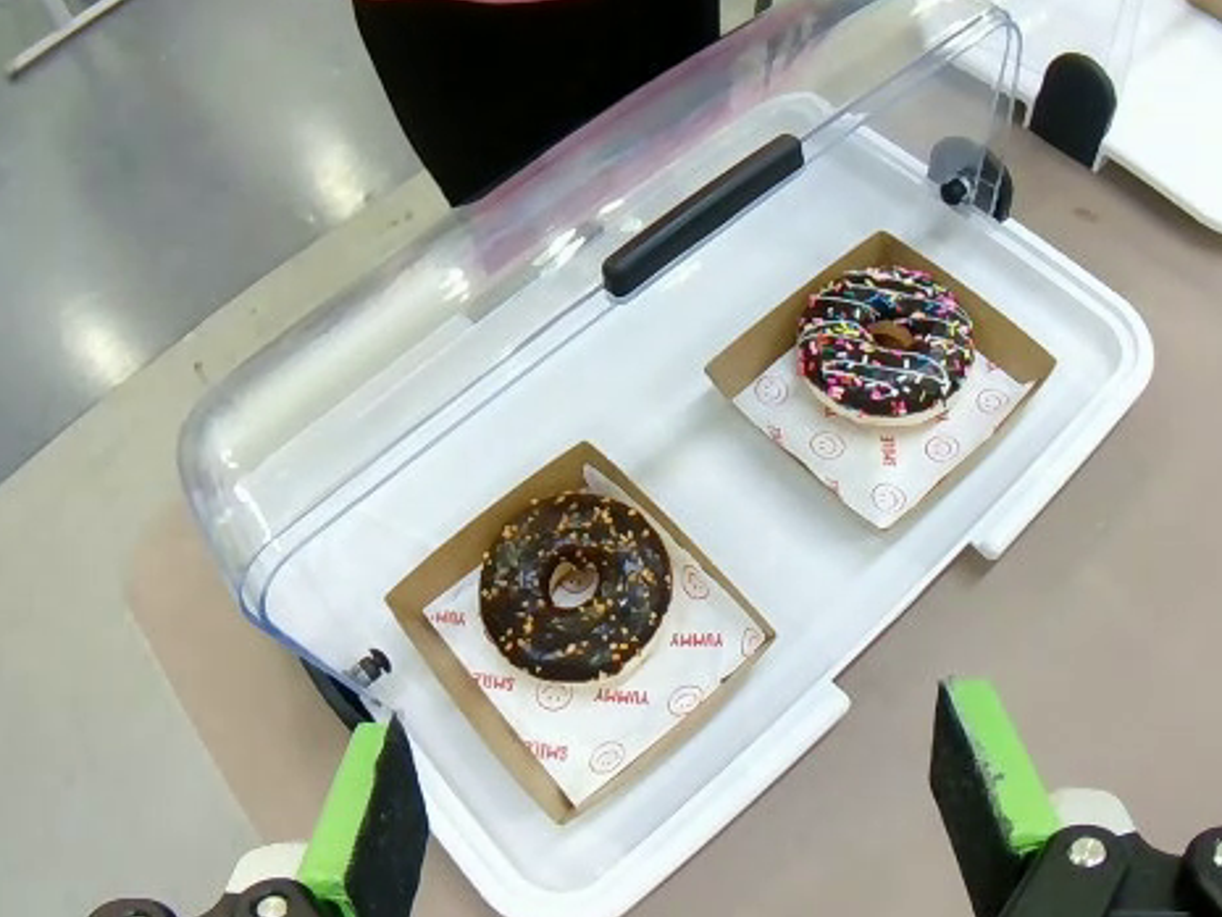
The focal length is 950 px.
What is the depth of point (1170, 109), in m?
0.596
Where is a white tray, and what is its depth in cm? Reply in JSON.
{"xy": [624, 384], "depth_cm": 52.4}
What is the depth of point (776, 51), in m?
0.389
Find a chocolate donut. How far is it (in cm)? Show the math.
Pixel: (576, 529)
Opposite edges: (482, 587), (671, 587)
Size in pixels = 671 - 482 = 189 px
Actual size ~ 9.0 cm
Distance = focal length * actual size / size in pixels = 950 * 9.0 / 189 = 45.2 cm
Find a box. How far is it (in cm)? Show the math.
Pixel: (453, 560)
Opposite edges: (480, 512), (676, 742)
Size in pixels = sqrt((676 - 480)**2 + (742 - 512)**2) = 302 px
Actual size ~ 14.7 cm
Distance = focal length * actual size / size in pixels = 950 * 14.7 / 302 = 46.2 cm
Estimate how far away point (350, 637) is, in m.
0.451
